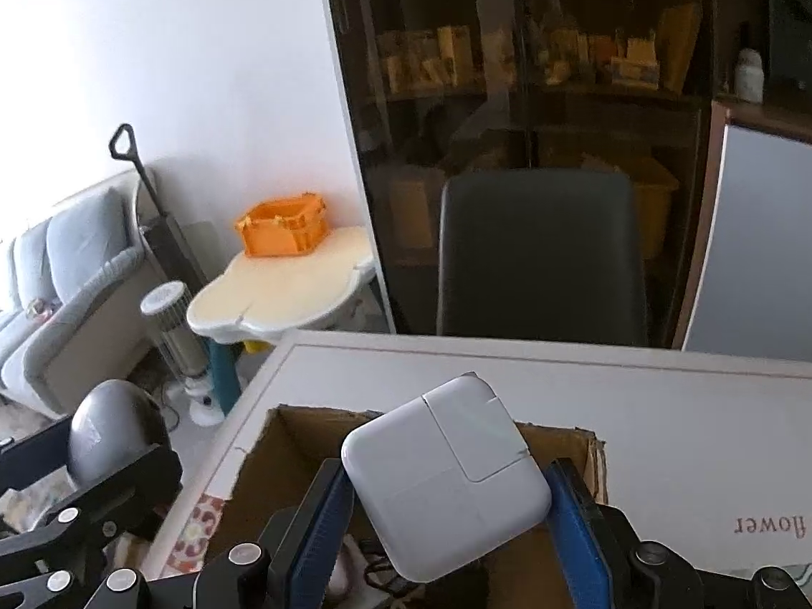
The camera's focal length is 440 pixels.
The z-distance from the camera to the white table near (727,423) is 42.3 cm.
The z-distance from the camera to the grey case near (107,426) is 12.7 cm.
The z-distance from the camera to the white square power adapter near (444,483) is 10.1 cm.
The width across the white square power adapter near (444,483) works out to 4.2 cm.
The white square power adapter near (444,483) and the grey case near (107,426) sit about 12.8 cm from each other.
